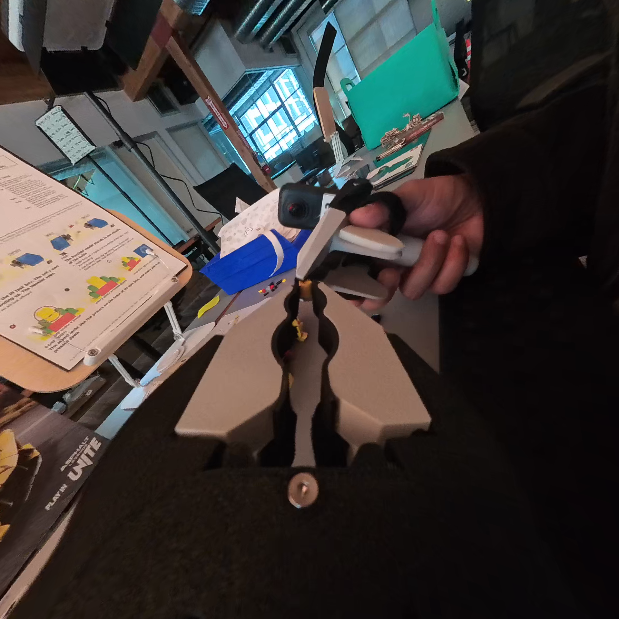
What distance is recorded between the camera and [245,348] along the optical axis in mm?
89

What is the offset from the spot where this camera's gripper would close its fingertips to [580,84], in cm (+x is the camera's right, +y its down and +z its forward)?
(63.5, -51.4, 45.7)

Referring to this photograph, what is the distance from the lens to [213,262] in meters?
0.723

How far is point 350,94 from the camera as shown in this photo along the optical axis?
1155mm

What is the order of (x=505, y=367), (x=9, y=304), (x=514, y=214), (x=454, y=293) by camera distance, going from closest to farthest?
(x=505, y=367) → (x=514, y=214) → (x=454, y=293) → (x=9, y=304)

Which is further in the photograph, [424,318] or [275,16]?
[275,16]

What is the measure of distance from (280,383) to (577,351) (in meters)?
0.176

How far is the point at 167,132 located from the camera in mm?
4618

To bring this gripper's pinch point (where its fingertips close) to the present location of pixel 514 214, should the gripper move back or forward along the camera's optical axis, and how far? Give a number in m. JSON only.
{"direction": "forward", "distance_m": 0.056}

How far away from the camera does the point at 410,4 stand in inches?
184.32

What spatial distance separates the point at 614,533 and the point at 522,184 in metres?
0.216

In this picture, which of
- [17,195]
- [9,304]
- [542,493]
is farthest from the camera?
[17,195]

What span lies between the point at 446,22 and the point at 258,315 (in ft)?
21.678

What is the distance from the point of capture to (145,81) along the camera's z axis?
3.932 m

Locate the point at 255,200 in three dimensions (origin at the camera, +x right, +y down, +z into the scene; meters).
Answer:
(-0.336, -0.678, 1.608)

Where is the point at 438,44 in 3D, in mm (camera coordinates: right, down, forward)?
(472, -968, 949)

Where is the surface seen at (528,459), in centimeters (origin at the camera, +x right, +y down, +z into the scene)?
(10.6, 7.3, 12.5)

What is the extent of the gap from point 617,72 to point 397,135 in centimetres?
109.7

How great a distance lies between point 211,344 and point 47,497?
1.603 feet

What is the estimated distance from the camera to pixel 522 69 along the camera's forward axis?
2.791 ft

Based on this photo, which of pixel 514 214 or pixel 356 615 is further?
pixel 514 214

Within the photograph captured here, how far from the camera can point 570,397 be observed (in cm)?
13.4

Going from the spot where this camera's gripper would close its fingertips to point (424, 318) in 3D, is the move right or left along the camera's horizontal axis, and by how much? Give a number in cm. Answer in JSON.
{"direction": "right", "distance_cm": 11.6}

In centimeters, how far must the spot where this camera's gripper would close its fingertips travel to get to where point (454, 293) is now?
16.2

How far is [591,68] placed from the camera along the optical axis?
58.4cm

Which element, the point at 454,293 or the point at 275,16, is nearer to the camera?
the point at 454,293

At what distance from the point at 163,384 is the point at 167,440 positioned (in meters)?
0.019
